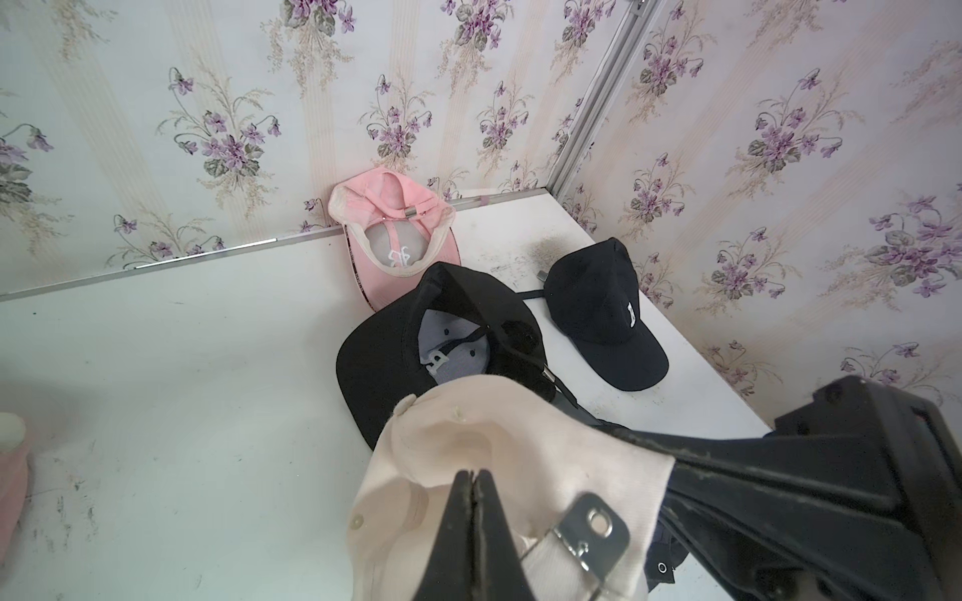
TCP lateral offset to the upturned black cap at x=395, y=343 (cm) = 9.5 left
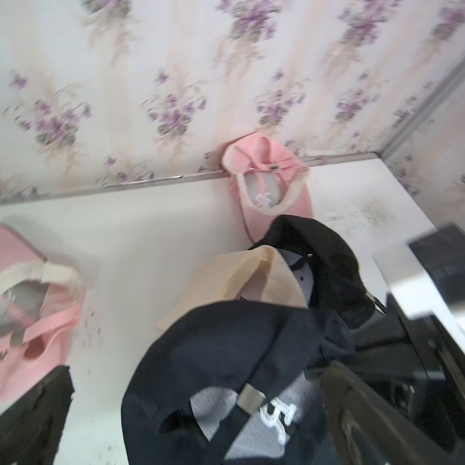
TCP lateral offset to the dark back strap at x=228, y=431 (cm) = 2.2 right
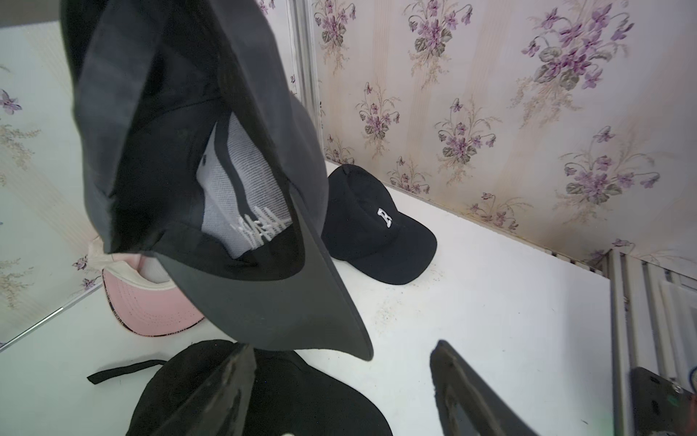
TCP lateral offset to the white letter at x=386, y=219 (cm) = 7.8 right
